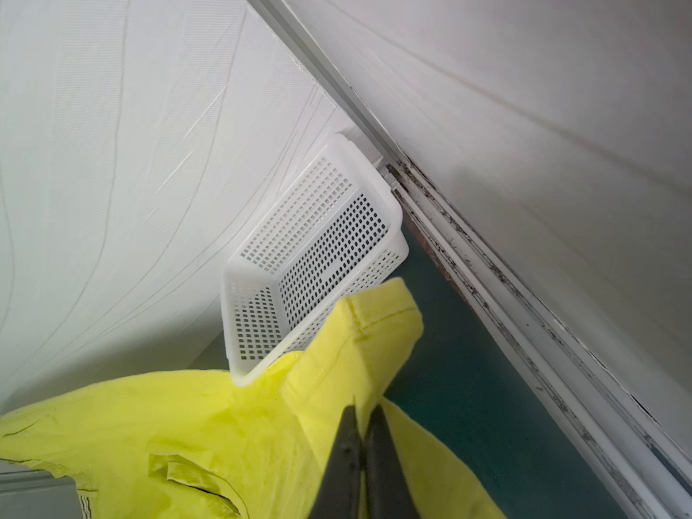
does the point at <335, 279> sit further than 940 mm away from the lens No
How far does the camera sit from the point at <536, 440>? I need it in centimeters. Approx. 29.3 cm
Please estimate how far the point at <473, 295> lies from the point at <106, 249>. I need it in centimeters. Approx. 61.1 cm
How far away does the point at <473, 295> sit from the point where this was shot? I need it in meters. Approx. 0.393 m
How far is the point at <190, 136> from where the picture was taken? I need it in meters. Approx. 0.454 m
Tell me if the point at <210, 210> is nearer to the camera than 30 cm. No
